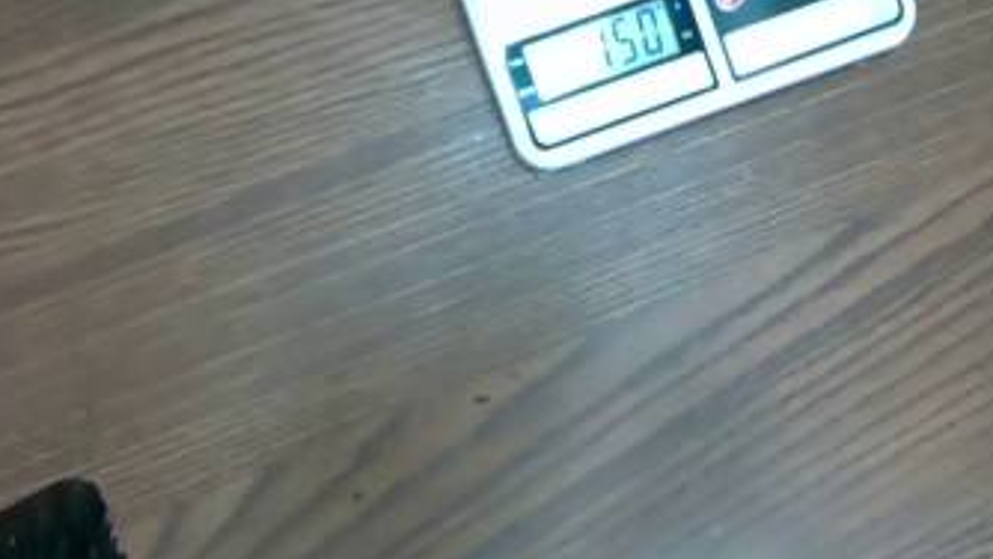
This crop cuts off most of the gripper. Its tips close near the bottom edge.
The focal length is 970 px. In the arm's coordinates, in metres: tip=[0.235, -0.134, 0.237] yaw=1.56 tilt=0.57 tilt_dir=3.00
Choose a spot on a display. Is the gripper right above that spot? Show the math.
Display: pixel (622, 43)
Going straight down, the gripper lands at: (523, 373)
Gap right in the picture ≈ 0.032 m
Gap up in the picture ≈ 0.114 m
Picture right, in the arm's axes = (cos(yaw), sin(yaw)) = (cos(1.56), sin(1.56)) = (0.011, 1.000)
Picture up, in the arm's axes = (-sin(yaw), cos(yaw)) = (-1.000, 0.011)
Move = gap right × picture right + gap up × picture up = 0.032 × (0.011, 1.000) + 0.114 × (-1.000, 0.011) = (-0.114, 0.033) m
Target = tip + move = (0.235, -0.134) + (-0.114, 0.033) = (0.121, -0.101) m
Length of the move = √((-0.114)² + 0.033²) = 0.119 m
Lined up (within 0.02 m)? 0.119 ≥ 0.02, so no
